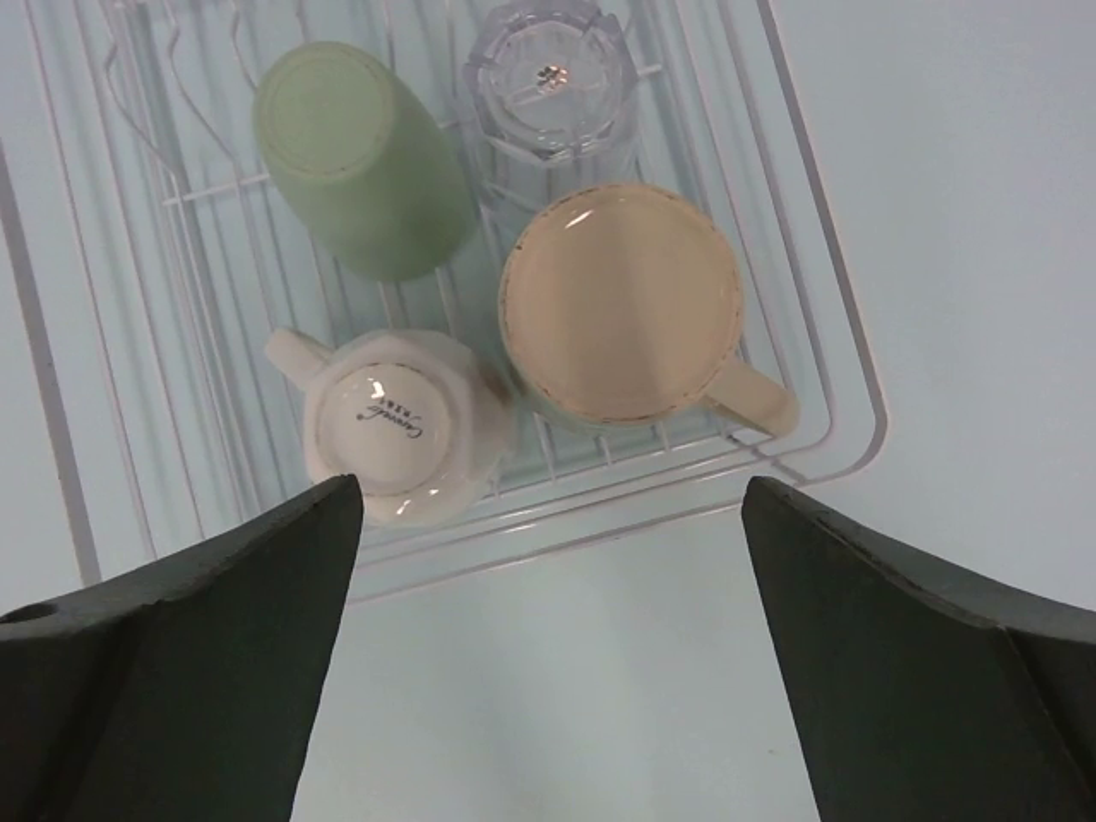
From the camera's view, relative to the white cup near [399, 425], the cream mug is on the right.
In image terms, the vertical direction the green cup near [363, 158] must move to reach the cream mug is down.
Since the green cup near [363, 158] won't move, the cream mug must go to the left in the image to meet it.
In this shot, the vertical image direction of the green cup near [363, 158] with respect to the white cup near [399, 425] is up.
